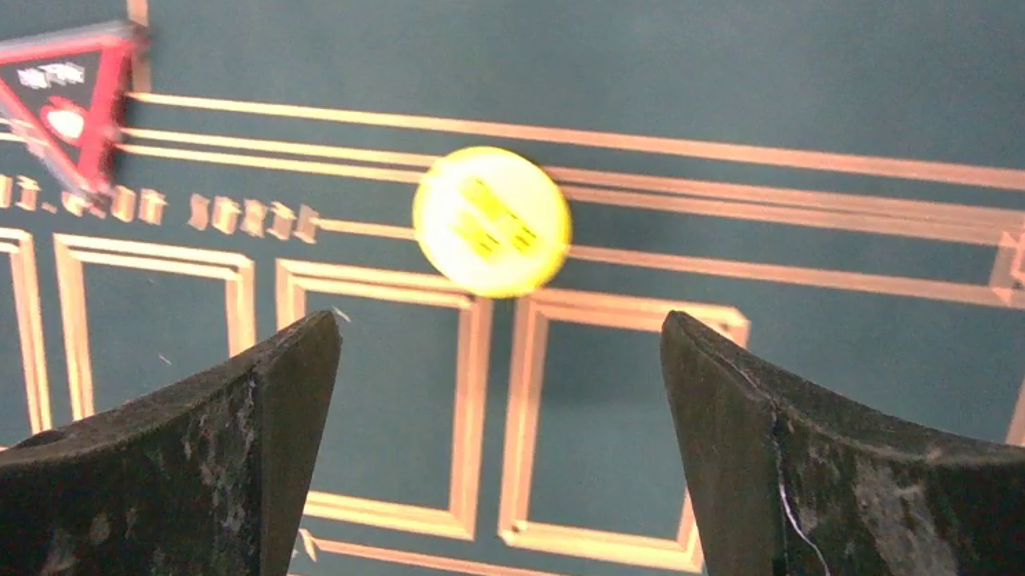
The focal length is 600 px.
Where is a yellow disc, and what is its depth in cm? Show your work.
Position in the image: (492, 223)
Edges: (434, 164), (549, 278)
Apparent size = sqrt((549 - 434)^2 + (278 - 164)^2) = 162 px
Physical size ≈ 5.7 cm
Distance = focal length * physical size / apparent size = 600 * 5.7 / 162 = 21.1 cm
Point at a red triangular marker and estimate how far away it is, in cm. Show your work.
Position in the image: (49, 78)
Edges: (44, 35), (71, 190)
Apparent size = sqrt((71 - 44)^2 + (190 - 35)^2) = 157 px
Physical size ≈ 5.6 cm
Distance = focal length * physical size / apparent size = 600 * 5.6 / 157 = 21.4 cm
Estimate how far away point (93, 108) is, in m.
0.213
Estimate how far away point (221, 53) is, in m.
0.209
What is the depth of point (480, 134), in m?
0.206
